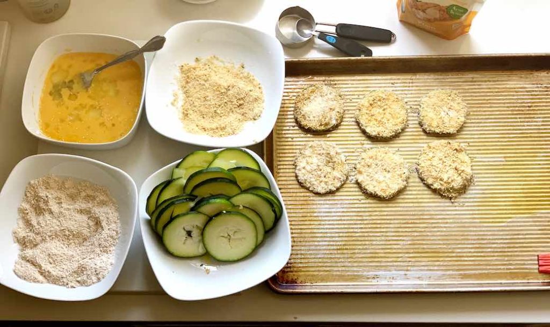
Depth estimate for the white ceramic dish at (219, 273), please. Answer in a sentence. The white ceramic dish at (219, 273) lies at roughly 72 cm from the camera.
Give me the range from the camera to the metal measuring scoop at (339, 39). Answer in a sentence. The camera is separated from the metal measuring scoop at (339, 39) by 84 cm.
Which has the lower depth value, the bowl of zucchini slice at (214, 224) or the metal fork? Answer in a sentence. For the bowl of zucchini slice at (214, 224) versus the metal fork, closer to the camera is the bowl of zucchini slice.
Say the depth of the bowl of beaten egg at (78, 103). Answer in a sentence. Seen from the camera, the bowl of beaten egg at (78, 103) lies at a depth of 80 cm.
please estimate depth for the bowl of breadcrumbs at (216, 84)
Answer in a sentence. By my estimate, the bowl of breadcrumbs at (216, 84) is 81 cm from the camera.
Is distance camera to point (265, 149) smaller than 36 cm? No.
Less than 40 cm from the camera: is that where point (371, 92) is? No.
